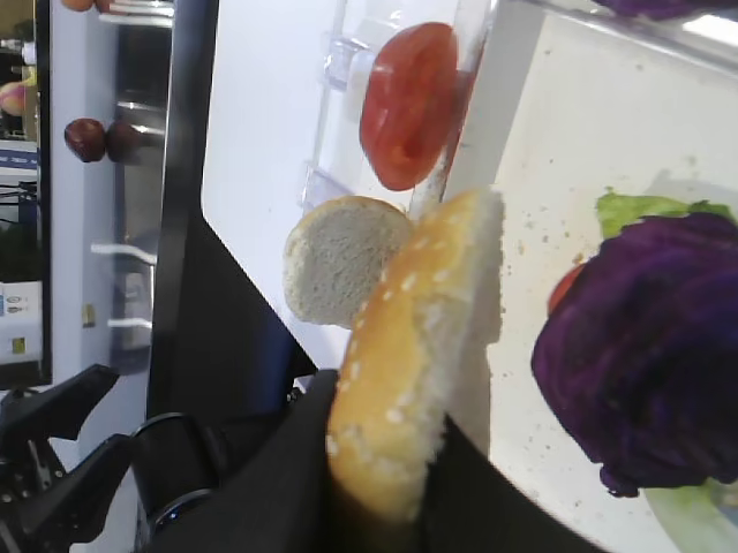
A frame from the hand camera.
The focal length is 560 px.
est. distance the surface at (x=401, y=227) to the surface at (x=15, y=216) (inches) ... 73
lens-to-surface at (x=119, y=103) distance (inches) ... 44
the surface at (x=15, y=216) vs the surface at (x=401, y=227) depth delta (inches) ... 57
